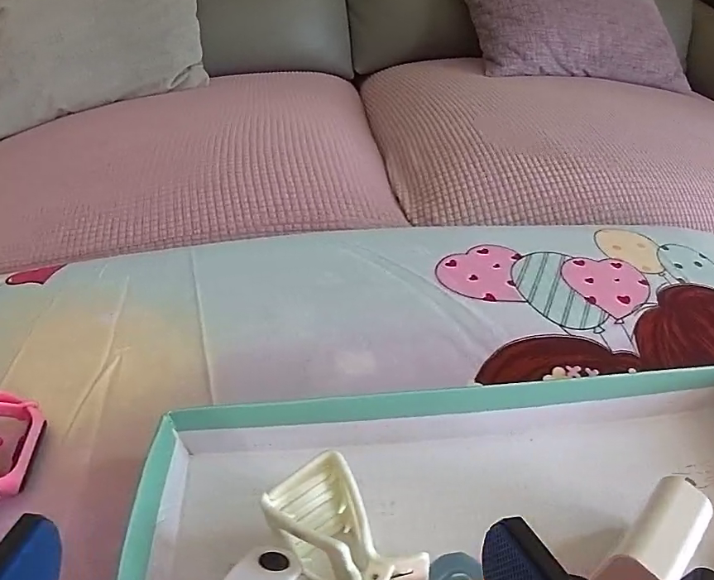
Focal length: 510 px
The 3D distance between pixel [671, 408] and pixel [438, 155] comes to 34.4 centimetres.
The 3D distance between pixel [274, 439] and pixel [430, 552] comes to 8.2 centimetres.
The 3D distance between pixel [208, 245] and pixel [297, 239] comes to 6.6 centimetres.
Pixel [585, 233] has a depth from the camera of 35.3 centimetres.
